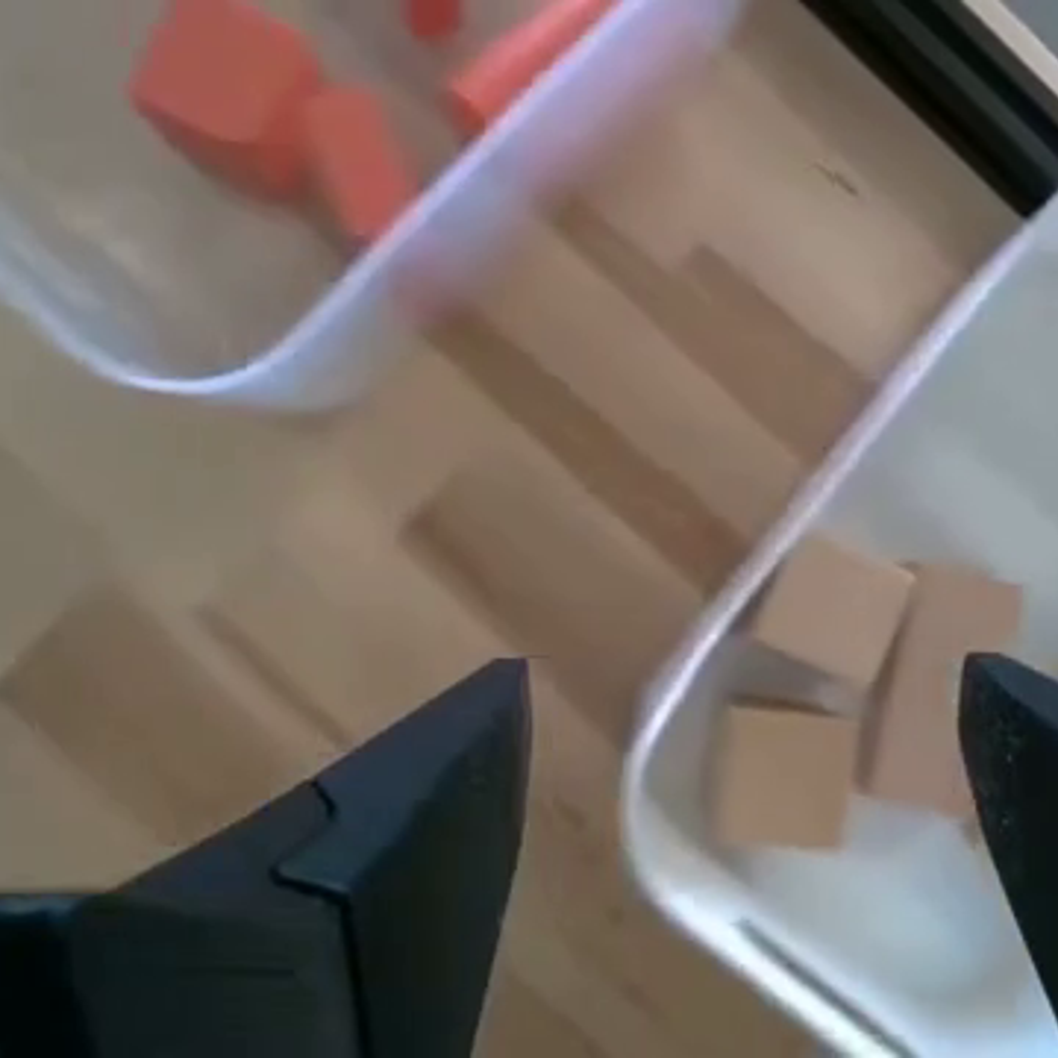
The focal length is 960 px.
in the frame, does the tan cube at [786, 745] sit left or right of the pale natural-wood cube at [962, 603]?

Left

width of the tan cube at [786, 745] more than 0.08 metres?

No

